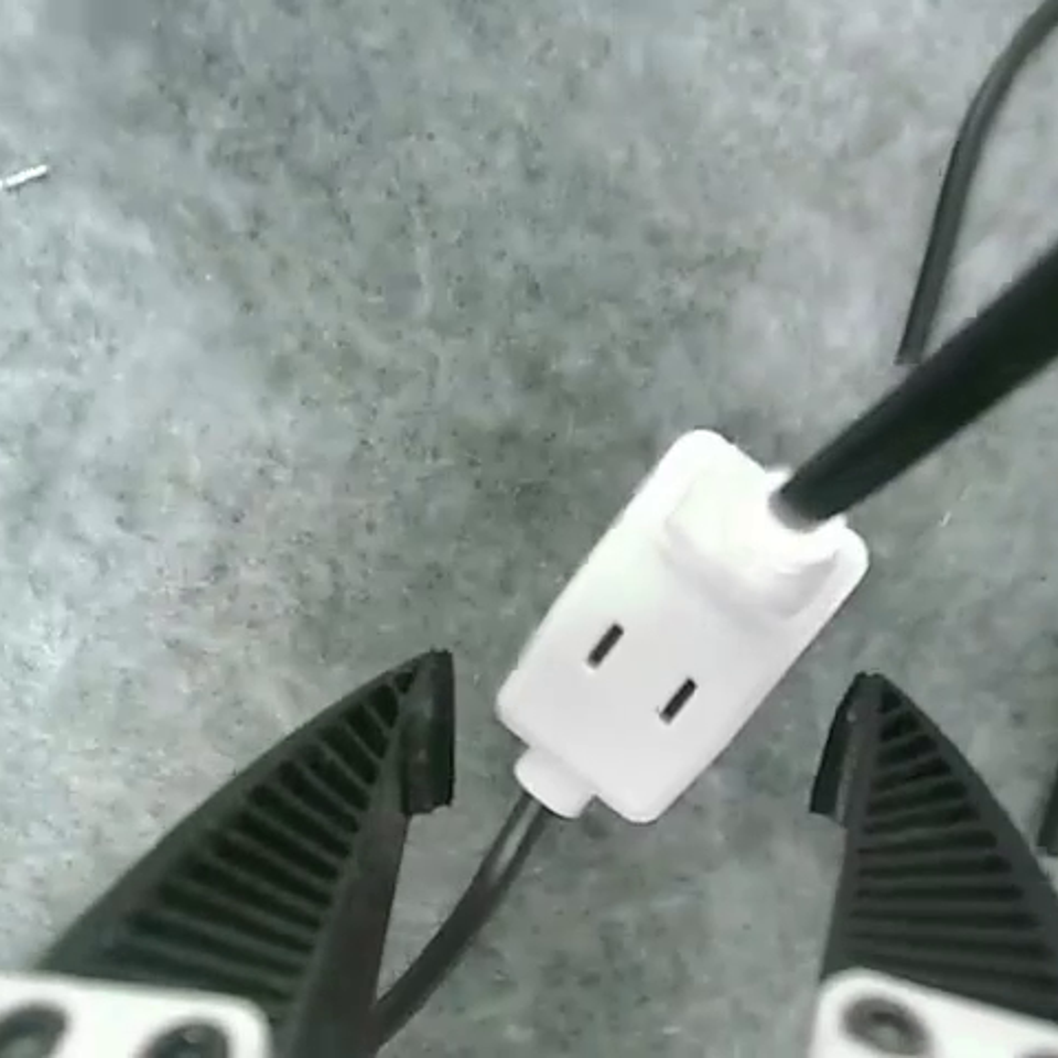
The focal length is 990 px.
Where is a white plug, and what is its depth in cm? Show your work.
Location: (702, 594)
Edge pixels: (579, 572), (754, 709)
Apparent span = √((754 - 579)² + (709 - 572)²) = 222 px
Actual span ≈ 2.7 cm
Depth = focal length × actual span / apparent span = 990 × 2.7 / 222 = 12.0 cm
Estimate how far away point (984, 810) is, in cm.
9.8
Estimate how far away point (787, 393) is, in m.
0.147
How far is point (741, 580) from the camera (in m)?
0.112
